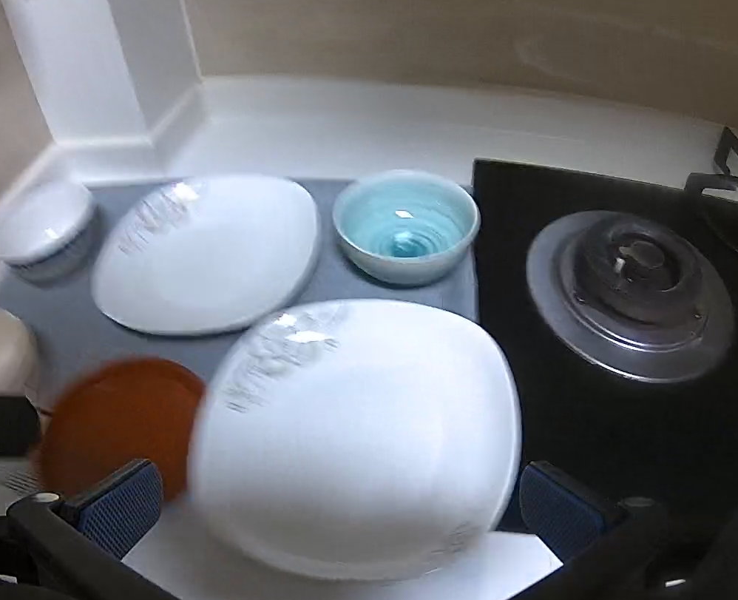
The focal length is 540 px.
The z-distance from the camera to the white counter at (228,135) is 0.668 m.
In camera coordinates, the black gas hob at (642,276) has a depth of 0.429 m.
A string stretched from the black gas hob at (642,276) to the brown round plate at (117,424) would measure 0.439 m.
